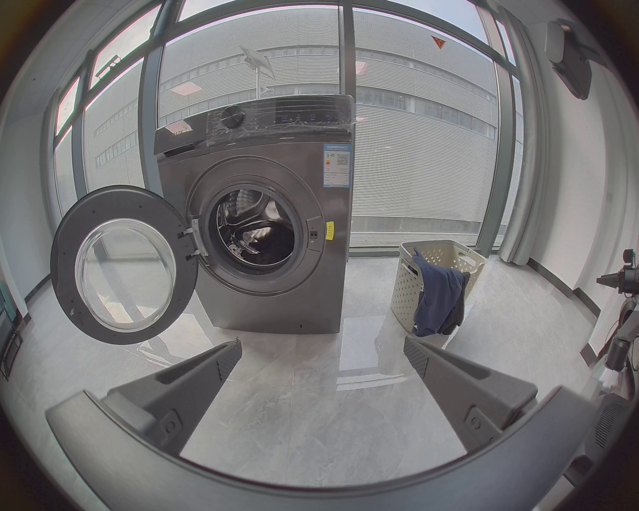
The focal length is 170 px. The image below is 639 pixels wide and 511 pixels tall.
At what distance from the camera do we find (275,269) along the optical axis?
22.87 inches

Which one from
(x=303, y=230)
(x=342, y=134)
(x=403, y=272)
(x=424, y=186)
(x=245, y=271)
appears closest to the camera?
(x=342, y=134)

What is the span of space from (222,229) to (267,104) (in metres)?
0.569

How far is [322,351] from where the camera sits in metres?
0.646

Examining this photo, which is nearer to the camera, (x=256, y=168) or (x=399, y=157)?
(x=256, y=168)

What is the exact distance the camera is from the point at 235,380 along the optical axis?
513 millimetres

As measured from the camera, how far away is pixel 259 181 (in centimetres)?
42.7

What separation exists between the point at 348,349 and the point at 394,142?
1.300 meters

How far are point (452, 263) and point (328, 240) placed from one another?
73.3 cm

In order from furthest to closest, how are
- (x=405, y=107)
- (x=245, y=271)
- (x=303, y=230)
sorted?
(x=405, y=107), (x=245, y=271), (x=303, y=230)

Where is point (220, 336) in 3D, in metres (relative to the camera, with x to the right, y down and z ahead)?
(-0.450, 0.374, 0.682)

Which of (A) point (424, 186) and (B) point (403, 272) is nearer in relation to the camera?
(B) point (403, 272)

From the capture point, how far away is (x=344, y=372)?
559mm

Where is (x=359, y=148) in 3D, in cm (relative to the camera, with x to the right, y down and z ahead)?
(27.7, -72.7, 104.9)

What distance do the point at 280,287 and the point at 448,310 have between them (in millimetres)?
607

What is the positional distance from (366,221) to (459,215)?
91.0 cm

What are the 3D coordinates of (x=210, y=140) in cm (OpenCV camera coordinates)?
(-28.2, -29.8, 35.2)

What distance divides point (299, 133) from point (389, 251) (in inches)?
46.24

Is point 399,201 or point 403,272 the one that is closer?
point 403,272

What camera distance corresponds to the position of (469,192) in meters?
1.181

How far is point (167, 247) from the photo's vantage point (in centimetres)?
40.1

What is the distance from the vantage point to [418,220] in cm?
130.5

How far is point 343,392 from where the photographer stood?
492 mm
